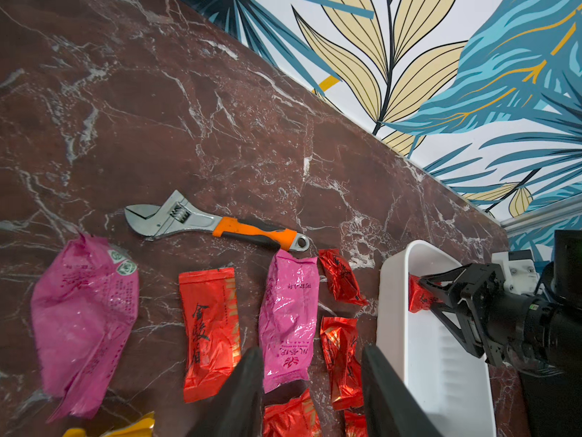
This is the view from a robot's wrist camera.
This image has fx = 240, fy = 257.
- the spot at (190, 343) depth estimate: 23.0 cm
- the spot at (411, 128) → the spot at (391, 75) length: 12.7 cm
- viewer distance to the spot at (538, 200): 60.1 cm
